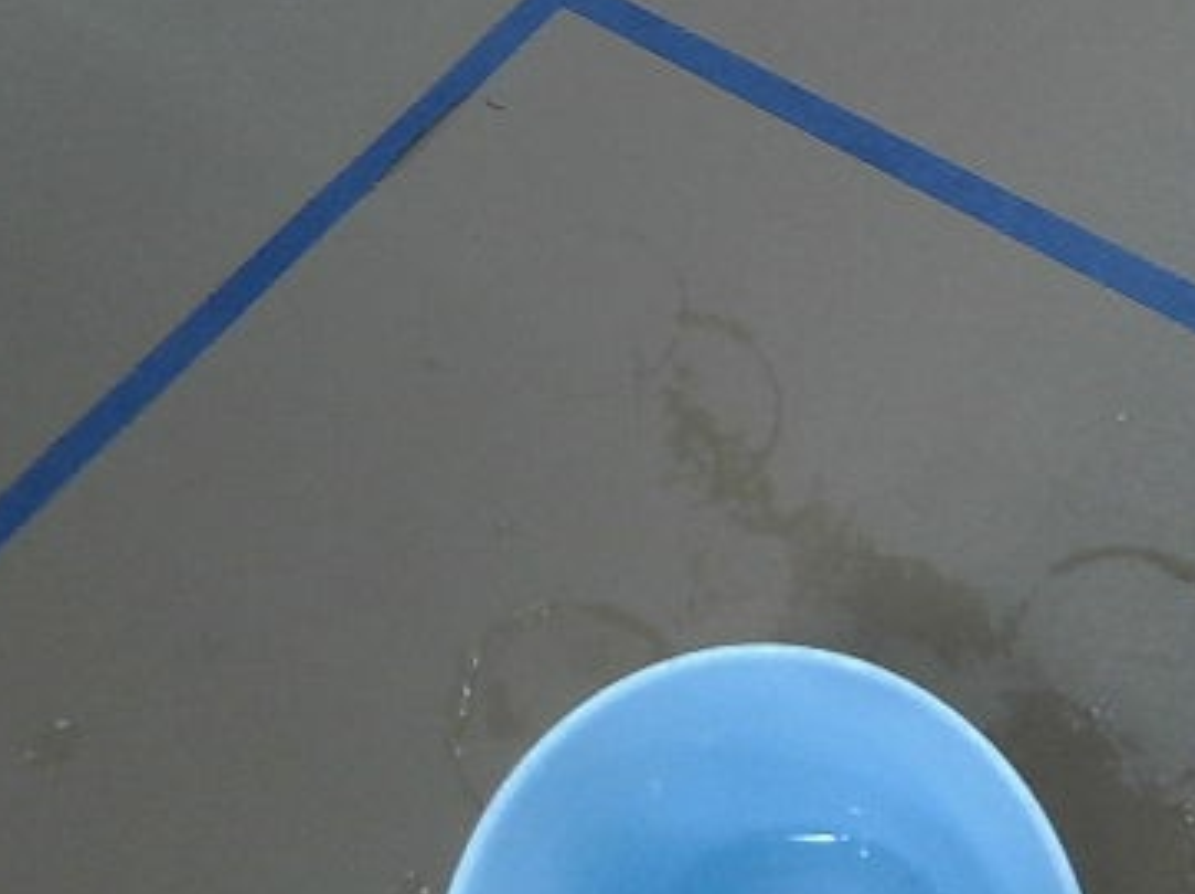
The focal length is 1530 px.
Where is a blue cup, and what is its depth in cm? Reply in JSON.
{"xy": [766, 869], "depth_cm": 24.6}
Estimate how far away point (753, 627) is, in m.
0.282
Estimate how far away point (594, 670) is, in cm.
28.1
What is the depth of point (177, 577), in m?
0.301
